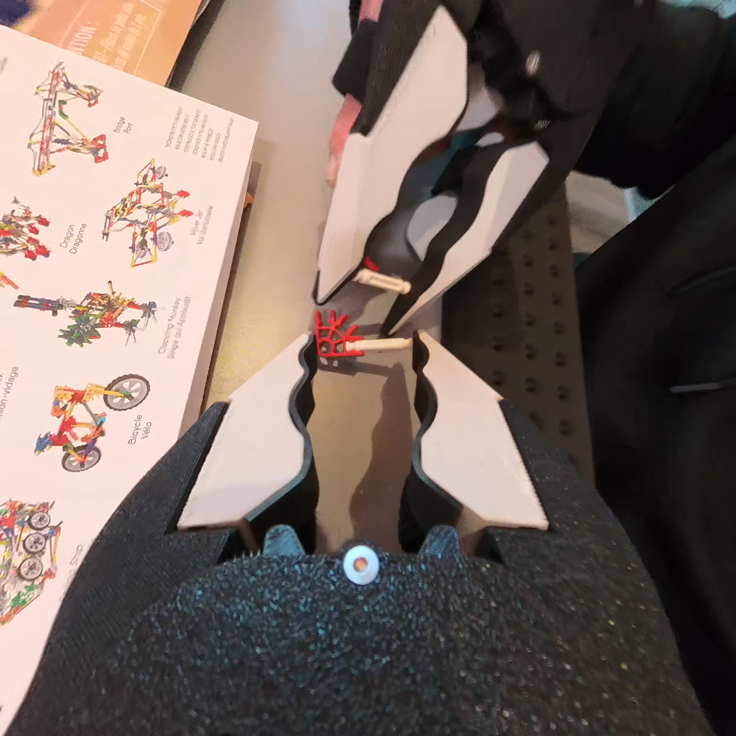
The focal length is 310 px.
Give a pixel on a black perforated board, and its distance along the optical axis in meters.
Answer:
[529,318], 0.194 meters

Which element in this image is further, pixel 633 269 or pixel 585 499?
pixel 633 269

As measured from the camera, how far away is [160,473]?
71mm

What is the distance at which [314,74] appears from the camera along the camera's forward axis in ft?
0.698

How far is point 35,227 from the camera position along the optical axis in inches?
4.76

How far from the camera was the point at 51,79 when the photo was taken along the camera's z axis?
0.446 ft

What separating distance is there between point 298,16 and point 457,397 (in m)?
0.300

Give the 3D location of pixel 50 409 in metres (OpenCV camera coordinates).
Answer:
(-0.112, 0.015, 0.108)

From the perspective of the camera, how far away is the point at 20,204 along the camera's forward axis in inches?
4.78

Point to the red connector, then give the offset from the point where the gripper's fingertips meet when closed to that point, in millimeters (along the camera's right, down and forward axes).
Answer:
(332, 336), offset (-18, -1, 7)

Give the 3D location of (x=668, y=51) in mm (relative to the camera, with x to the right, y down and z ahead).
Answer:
(220, -232, 226)

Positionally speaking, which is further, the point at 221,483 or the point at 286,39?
the point at 286,39

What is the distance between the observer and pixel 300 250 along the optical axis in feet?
0.584

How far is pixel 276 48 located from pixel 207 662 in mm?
306

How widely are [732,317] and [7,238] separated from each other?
1.157ft

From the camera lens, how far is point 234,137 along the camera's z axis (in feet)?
0.514

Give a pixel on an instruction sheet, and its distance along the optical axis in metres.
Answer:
[119, 239], 0.129 metres

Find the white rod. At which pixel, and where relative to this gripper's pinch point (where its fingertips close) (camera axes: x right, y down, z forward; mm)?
[378, 343], offset (5, 4, -2)

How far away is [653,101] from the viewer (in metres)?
0.243

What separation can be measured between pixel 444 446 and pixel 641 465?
193mm

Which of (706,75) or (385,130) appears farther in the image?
(706,75)
